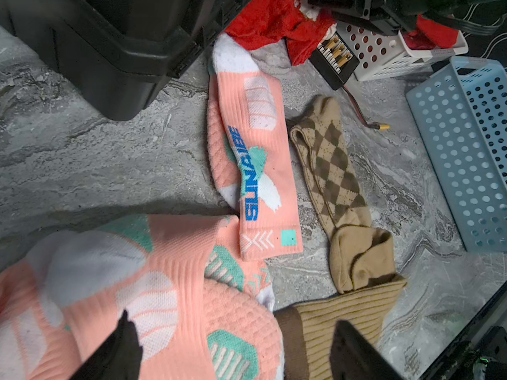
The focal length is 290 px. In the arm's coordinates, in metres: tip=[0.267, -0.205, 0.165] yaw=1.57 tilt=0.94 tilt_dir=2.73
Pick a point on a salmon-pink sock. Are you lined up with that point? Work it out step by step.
Salmon-pink sock: at (250, 97)
Going straight down, the gripper lands at: (152, 314)
Error right in the image ≈ 0.082 m
Error up in the image ≈ 0.195 m
Image right, in the arm's axes = (cos(yaw), sin(yaw)) = (cos(1.57), sin(1.57)) = (0.001, 1.000)
Image up, in the arm's axes = (-sin(yaw), cos(yaw)) = (-1.000, 0.001)
Move = error right × image right + error up × image up = 0.082 × (0.001, 1.000) + 0.195 × (-1.000, 0.001) = (-0.195, 0.082) m
New position = tip + move = (0.267, -0.205) + (-0.195, 0.082) = (0.072, -0.123) m
Distance to move = √((-0.195)² + 0.082²) = 0.212 m
Lined up (within 0.02 m)? 0.212 ≥ 0.02, so no
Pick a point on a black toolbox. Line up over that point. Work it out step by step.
Black toolbox: at (117, 5)
Going straight down, the gripper lands at: (152, 314)
Error right in the image ≈ -0.054 m
Error up in the image ≈ 0.138 m
Image right, in the arm's axes = (cos(yaw), sin(yaw)) = (cos(1.57), sin(1.57)) = (0.001, 1.000)
Image up, in the arm's axes = (-sin(yaw), cos(yaw)) = (-1.000, 0.001)
Move = error right × image right + error up × image up = -0.054 × (0.001, 1.000) + 0.138 × (-1.000, 0.001) = (-0.138, -0.054) m
New position = tip + move = (0.267, -0.205) + (-0.138, -0.054) = (0.129, -0.259) m
Distance to move = √((-0.138)² + (-0.054)²) = 0.148 m
Lined up before moving (within 0.02 m)? 0.148 ≥ 0.02, so no
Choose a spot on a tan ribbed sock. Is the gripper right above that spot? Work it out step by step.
Tan ribbed sock: at (307, 320)
Going straight down, the gripper lands at: (152, 314)
Error right in the image ≈ 0.154 m
Error up in the image ≈ -0.010 m
Image right, in the arm's axes = (cos(yaw), sin(yaw)) = (cos(1.57), sin(1.57)) = (0.001, 1.000)
Image up, in the arm's axes = (-sin(yaw), cos(yaw)) = (-1.000, 0.001)
Move = error right × image right + error up × image up = 0.154 × (0.001, 1.000) + (-0.010) × (-1.000, 0.001) = (0.010, 0.154) m
New position = tip + move = (0.267, -0.205) + (0.010, 0.154) = (0.277, -0.051) m
Distance to move = √(0.010² + 0.154²) = 0.154 m
Lined up (within 0.02 m)? 0.154 ≥ 0.02, so no
